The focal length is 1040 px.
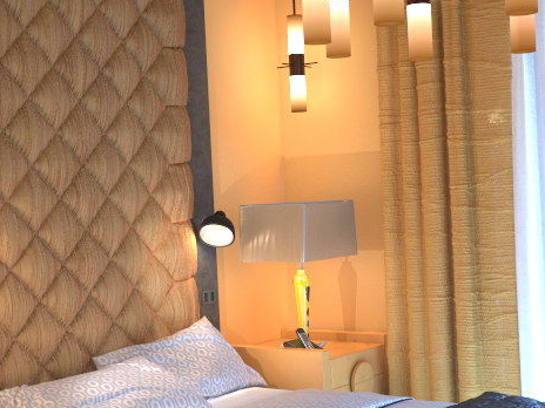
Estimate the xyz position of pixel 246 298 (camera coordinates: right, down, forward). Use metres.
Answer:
(-0.15, 0.53, 5.80)

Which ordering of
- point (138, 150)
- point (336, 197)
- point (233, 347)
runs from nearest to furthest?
point (138, 150)
point (233, 347)
point (336, 197)

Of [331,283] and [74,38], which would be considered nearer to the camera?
[74,38]

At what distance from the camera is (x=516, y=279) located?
512 centimetres

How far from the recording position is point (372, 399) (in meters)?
4.47

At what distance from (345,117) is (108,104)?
5.01 feet

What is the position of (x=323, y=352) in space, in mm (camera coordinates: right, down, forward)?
(254, 739, 5160)

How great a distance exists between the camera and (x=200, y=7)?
5.48m

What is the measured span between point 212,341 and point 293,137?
59.3 inches

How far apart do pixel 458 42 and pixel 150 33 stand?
1.52 metres

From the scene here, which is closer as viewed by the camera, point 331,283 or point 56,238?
point 56,238

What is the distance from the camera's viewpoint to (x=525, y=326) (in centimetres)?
507

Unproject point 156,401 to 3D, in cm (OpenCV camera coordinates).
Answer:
(-48, 83, 435)

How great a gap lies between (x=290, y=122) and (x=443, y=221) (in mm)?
1225

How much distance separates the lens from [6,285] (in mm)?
4371

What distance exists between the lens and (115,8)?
16.1ft

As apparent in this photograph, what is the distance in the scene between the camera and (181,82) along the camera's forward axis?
526 centimetres

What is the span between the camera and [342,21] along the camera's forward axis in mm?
3577

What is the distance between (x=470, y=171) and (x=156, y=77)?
5.37 ft

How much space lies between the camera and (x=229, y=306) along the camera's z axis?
5.68 m

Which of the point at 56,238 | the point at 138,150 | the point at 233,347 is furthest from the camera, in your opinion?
the point at 233,347

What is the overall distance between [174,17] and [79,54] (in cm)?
68

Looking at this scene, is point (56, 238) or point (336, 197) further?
point (336, 197)
